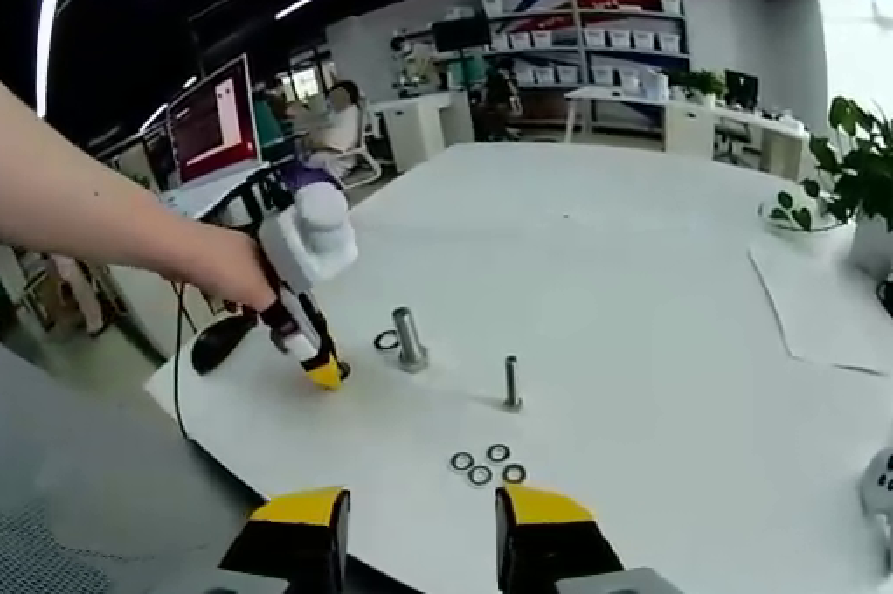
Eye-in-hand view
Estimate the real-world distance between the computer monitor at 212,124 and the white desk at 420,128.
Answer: I'd say 320.5cm.
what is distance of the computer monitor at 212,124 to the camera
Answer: Looks like 65.3cm.
